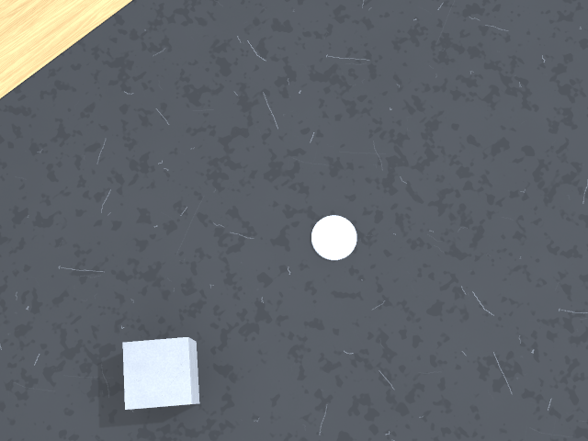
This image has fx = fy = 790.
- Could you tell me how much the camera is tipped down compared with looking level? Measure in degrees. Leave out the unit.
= 77
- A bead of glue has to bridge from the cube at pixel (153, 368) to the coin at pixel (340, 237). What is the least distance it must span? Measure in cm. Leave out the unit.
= 8.0
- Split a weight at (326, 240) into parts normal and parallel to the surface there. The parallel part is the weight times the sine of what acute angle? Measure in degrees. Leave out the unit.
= 0
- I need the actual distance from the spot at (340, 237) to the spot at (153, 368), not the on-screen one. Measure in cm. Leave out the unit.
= 12.1
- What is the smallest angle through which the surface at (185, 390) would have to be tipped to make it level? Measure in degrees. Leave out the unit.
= 0
